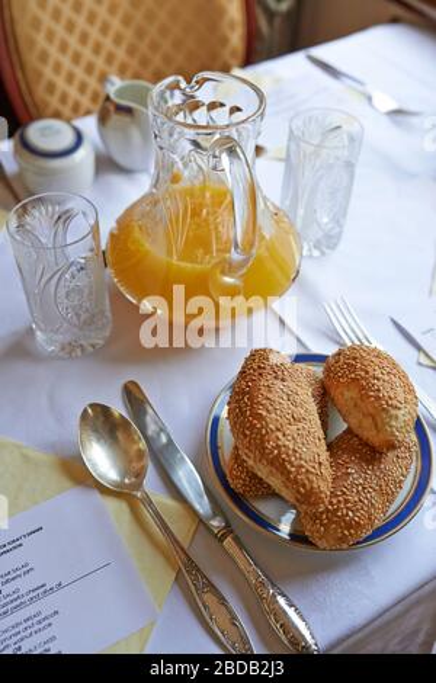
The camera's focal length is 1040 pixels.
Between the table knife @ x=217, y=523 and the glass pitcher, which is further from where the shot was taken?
the glass pitcher
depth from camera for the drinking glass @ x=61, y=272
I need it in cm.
72.0 cm
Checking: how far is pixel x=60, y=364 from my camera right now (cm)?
74.3 cm
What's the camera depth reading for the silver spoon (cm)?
66.7 cm
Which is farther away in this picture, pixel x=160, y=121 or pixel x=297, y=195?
pixel x=297, y=195
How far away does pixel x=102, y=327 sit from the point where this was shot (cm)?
75.7 cm
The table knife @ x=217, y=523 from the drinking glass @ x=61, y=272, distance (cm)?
20.8 cm
